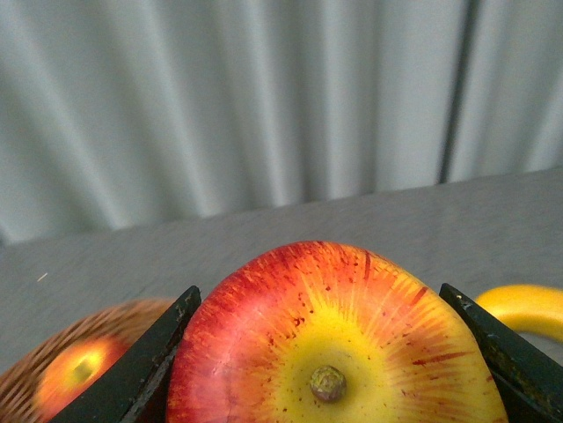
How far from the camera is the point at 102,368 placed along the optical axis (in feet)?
0.841

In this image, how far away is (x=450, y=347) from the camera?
6.9cm

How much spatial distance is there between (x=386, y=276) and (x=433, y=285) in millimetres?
328

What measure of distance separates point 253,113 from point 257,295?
0.395 meters

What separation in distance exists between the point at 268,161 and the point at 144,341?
0.418 metres

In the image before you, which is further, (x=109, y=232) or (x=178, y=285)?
(x=109, y=232)

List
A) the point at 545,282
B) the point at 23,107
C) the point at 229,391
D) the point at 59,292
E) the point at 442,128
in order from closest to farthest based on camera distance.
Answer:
the point at 229,391, the point at 545,282, the point at 23,107, the point at 59,292, the point at 442,128

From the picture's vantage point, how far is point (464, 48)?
41.3 centimetres

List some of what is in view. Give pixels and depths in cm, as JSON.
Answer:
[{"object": "apple", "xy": [330, 344], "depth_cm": 7.0}]

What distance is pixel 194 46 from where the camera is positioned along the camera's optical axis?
38.4 centimetres

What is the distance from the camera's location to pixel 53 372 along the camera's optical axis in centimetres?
24.6

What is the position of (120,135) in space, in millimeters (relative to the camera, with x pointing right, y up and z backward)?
(-198, 100, -431)

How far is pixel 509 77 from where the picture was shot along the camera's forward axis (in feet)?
1.440

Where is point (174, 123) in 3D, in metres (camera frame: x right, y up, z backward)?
(-0.132, 0.115, -0.434)

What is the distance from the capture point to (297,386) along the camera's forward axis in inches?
2.66

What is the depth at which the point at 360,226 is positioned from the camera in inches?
18.24

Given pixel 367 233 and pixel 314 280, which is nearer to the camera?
pixel 314 280

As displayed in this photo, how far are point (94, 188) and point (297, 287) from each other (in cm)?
47.3
